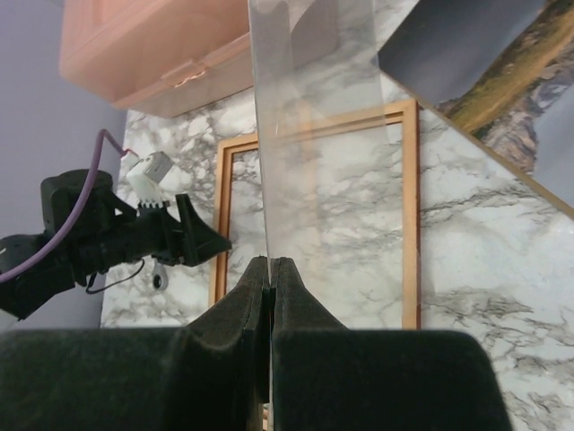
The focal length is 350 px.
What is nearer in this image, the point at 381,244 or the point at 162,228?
the point at 381,244

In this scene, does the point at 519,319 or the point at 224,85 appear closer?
the point at 519,319

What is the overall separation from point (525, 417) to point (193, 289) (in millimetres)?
502

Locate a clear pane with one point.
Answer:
[314, 108]

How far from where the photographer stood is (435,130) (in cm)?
41.7

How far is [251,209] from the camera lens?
1.875 ft

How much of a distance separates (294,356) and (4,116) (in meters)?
0.890

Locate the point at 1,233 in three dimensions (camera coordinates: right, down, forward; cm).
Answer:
(-57.1, 3.1, 69.0)

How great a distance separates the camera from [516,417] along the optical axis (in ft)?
1.123

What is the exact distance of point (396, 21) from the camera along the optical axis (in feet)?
1.510

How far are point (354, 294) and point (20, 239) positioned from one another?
15.72 inches

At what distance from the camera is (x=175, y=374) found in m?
0.032

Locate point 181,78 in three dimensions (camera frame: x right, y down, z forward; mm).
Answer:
(-163, -210, 529)

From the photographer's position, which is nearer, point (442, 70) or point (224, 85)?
point (442, 70)

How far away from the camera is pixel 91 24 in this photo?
50.6cm

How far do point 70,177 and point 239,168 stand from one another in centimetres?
26.3

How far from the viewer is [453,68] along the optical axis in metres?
0.410

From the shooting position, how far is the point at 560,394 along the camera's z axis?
326 millimetres
